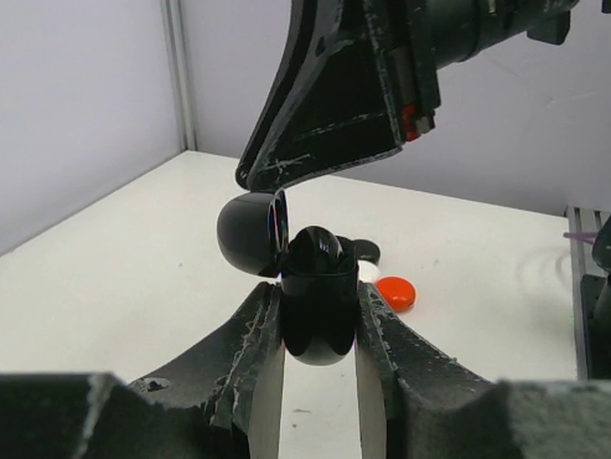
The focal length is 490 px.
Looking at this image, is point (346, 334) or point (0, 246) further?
point (0, 246)

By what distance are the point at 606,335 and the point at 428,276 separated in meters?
0.204

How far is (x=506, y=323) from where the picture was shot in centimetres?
53.2

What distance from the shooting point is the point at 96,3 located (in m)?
0.745

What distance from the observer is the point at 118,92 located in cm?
82.2

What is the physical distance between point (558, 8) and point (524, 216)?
53.8 cm

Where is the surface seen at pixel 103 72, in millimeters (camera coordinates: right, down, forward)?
(-323, -250, 785)

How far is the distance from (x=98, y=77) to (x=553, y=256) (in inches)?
28.82

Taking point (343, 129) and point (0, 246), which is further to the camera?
point (0, 246)

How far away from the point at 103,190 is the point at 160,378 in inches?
32.38

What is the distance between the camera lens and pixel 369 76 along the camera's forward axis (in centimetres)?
23.2

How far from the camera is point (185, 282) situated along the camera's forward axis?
600 millimetres

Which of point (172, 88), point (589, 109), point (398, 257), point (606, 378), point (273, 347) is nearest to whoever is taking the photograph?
point (273, 347)

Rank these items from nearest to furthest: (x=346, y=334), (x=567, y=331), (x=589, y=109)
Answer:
(x=346, y=334) → (x=567, y=331) → (x=589, y=109)

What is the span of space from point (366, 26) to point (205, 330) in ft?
1.286

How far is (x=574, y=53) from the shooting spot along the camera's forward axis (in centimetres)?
68.1

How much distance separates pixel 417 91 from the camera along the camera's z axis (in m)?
0.235

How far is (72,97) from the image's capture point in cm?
73.9

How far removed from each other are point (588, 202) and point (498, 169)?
0.489 feet

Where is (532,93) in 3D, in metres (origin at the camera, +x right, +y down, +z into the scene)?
(0.345, -0.206, 0.726)

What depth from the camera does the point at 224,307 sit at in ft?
1.834

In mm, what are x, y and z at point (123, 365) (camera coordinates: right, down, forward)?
(-180, 134, 482)

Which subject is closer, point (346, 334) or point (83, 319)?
point (346, 334)
